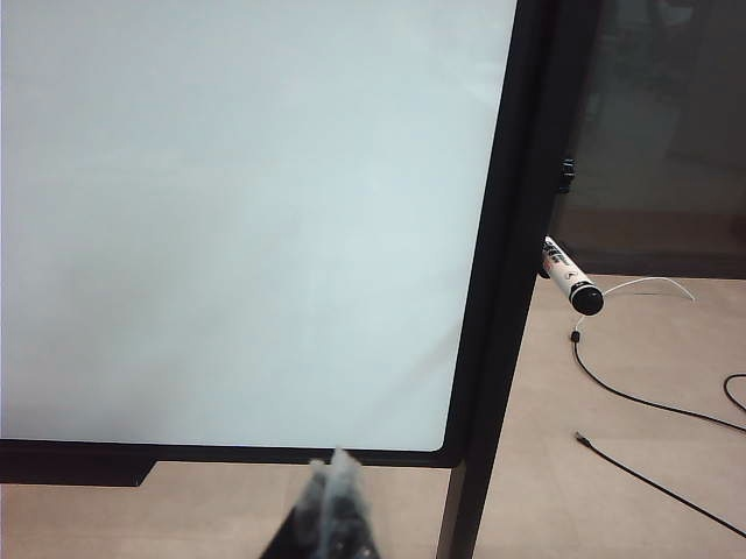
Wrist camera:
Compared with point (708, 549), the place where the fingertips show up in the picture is higher.
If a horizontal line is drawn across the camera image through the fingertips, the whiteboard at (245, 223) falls above it.
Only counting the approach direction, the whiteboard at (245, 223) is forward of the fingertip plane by 21.4 centimetres.
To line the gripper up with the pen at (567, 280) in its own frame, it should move 10.3 centimetres right and 6.3 centimetres down.
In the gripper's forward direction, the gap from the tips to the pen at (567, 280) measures 17.4 centimetres.
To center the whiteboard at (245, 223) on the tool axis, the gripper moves 7.3 centimetres left and 5.1 centimetres down.
